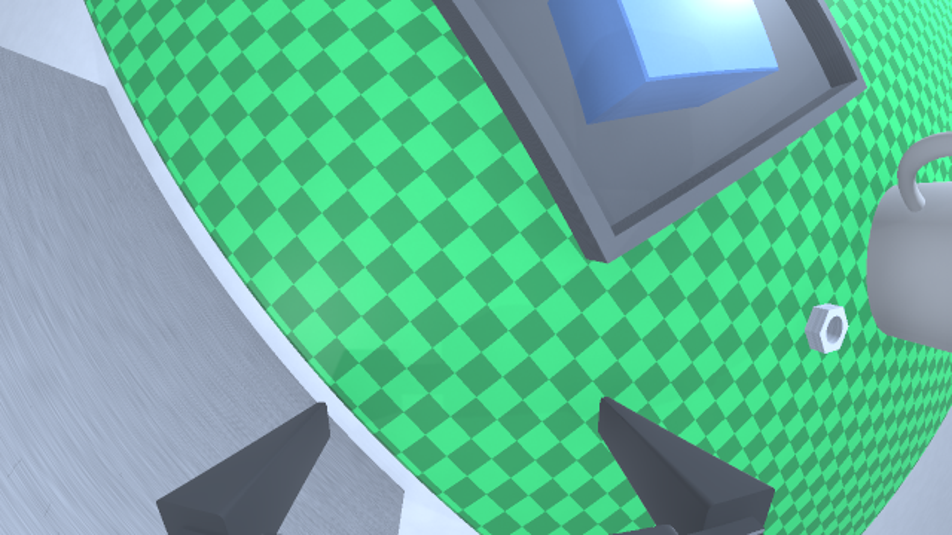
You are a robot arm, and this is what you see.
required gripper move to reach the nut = Right by 14.9 centimeters / up by 2.6 centimeters / back by 0.1 centimeters.
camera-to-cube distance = 8.5 centimeters.
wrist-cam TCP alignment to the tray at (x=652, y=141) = Right by 6.4 centimeters / up by 9.4 centimeters.
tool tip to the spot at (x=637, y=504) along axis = 0.6 centimeters.
